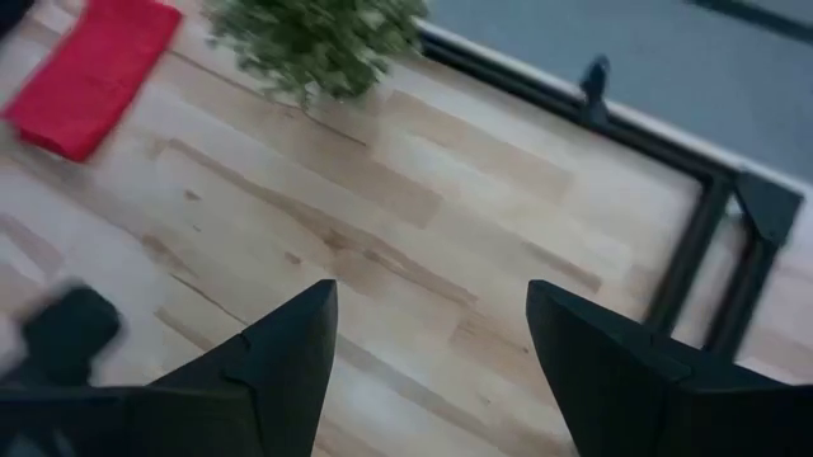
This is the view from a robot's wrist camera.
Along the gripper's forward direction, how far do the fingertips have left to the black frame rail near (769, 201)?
28.1 cm
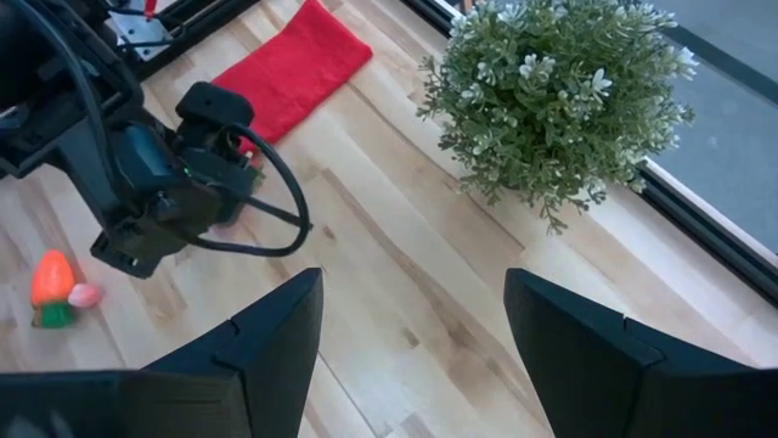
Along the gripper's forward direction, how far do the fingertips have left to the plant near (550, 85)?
17.9 cm
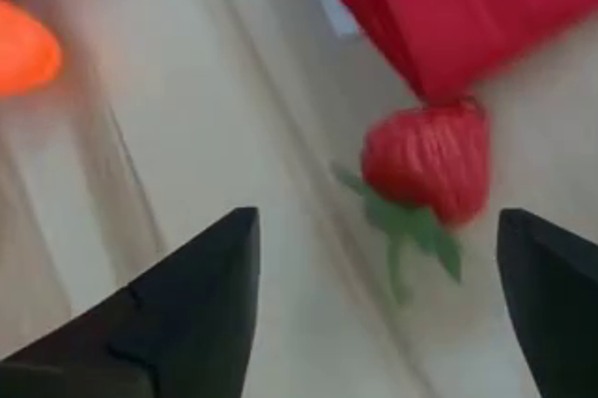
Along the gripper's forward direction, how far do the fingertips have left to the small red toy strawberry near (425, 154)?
3.7 cm
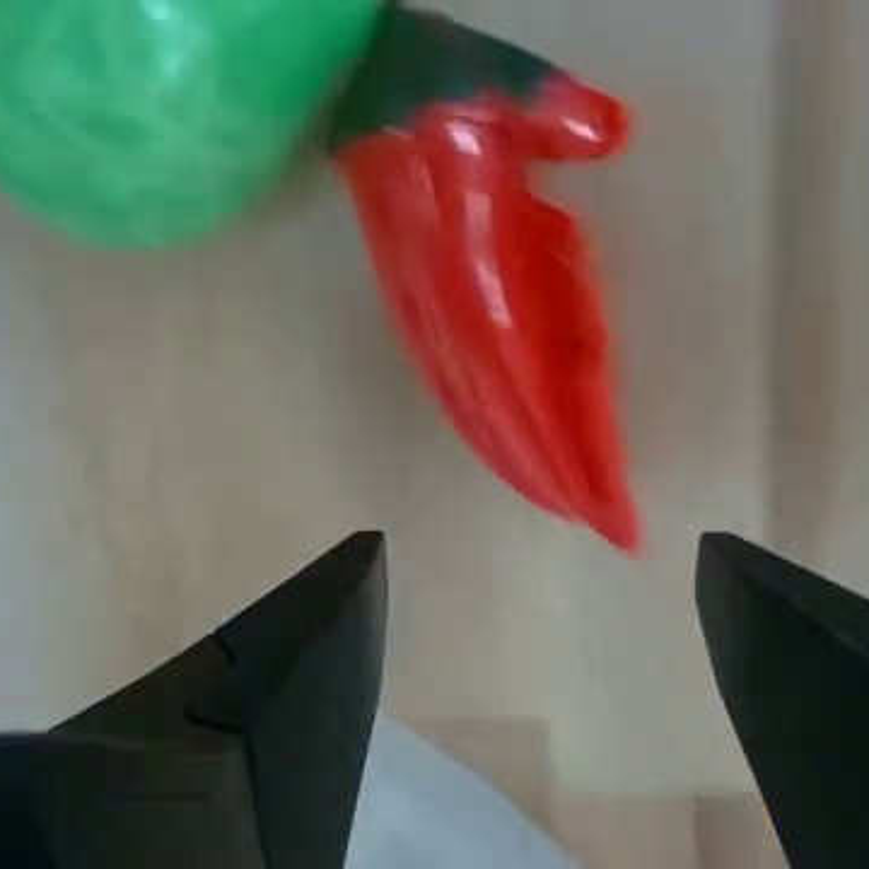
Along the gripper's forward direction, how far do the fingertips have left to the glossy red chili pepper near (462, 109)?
2.6 cm
